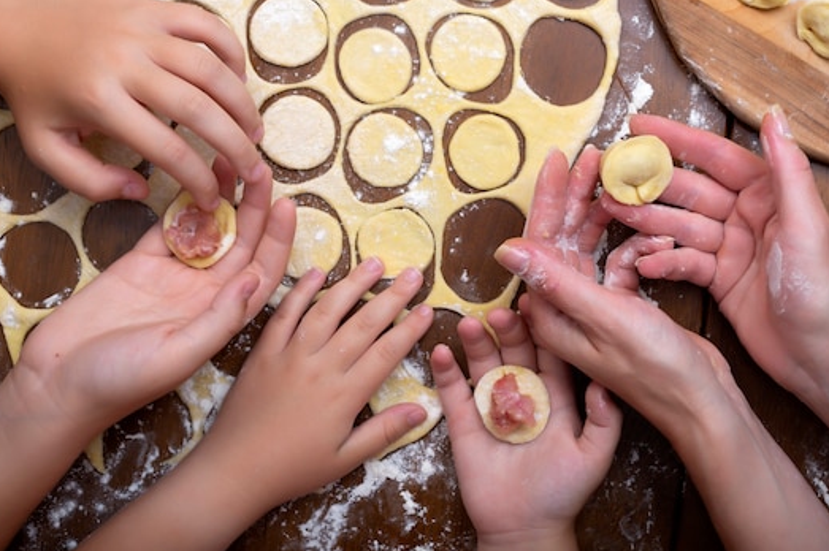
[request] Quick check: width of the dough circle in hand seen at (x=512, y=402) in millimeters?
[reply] Roughly 41 millimetres
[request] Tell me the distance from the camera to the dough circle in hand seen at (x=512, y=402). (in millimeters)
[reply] Roughly 701 millimetres
